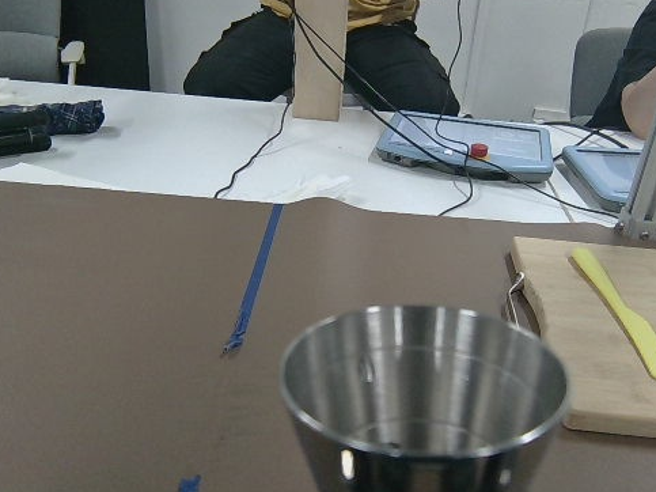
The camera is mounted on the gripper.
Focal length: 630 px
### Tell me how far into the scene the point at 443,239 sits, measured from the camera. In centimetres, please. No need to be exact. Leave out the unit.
63

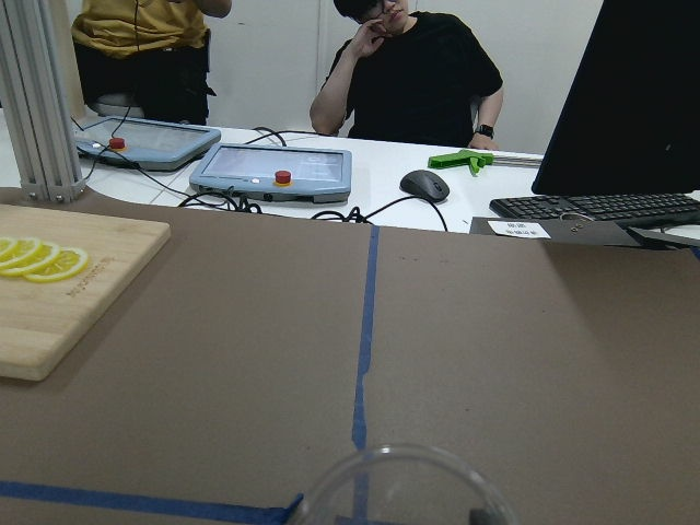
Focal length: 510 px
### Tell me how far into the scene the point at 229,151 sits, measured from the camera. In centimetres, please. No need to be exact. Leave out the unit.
105

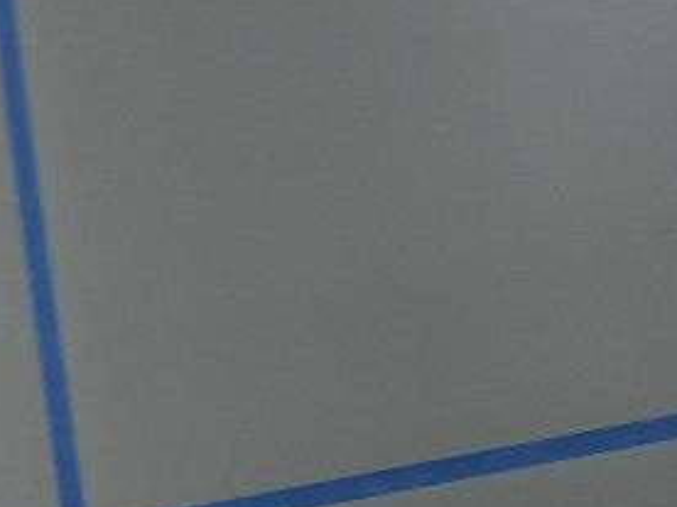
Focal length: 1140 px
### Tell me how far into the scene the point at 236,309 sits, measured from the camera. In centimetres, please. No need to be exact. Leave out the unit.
47

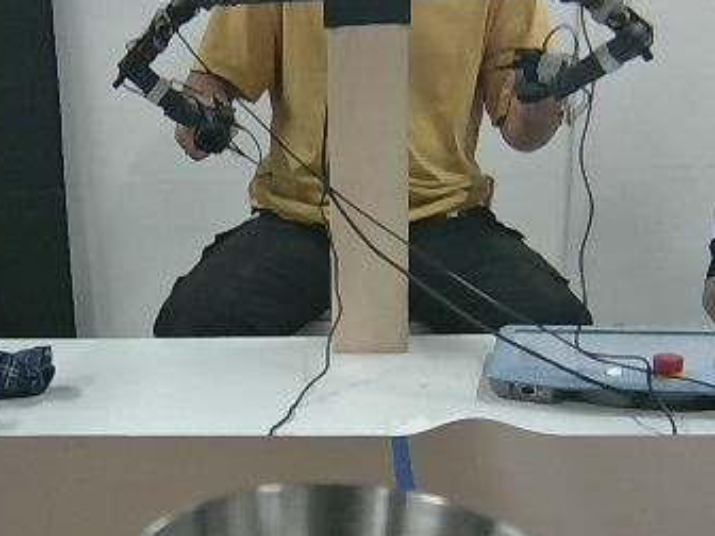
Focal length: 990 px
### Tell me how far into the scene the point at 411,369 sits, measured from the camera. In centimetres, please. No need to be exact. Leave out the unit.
117

